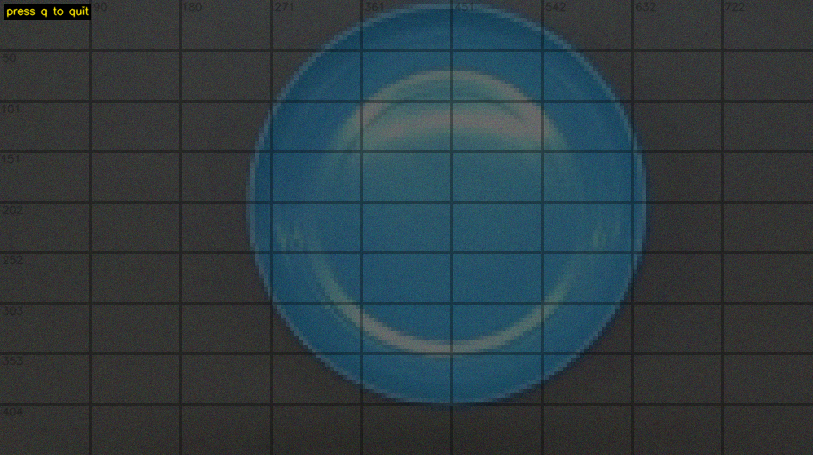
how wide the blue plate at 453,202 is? I'd put it at 0.198 meters.
